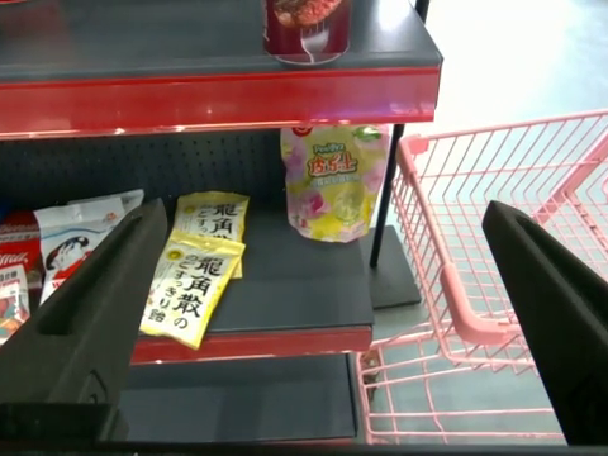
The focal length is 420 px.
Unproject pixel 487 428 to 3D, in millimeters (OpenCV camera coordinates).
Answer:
(435, 479, 1008)

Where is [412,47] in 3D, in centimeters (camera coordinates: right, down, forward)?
(7.8, -13.1, 30.5)

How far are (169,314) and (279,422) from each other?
0.452 meters

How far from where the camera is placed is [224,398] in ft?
3.107

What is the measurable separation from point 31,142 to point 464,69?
7.516 feet

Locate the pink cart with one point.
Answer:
[471,314]

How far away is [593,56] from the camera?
2.474 metres

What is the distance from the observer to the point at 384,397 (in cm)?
103.3

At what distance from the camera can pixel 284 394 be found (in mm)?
951

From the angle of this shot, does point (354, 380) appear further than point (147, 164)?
Yes

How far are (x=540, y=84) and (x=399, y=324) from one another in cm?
179.9

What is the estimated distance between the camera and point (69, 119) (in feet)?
1.006

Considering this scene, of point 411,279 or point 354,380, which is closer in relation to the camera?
point 354,380

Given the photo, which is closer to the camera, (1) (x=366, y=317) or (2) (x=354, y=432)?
(1) (x=366, y=317)

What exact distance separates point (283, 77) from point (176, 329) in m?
0.423

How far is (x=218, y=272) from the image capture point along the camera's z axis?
659mm

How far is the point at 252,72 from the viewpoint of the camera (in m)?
0.299

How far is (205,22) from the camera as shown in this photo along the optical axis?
34.5cm
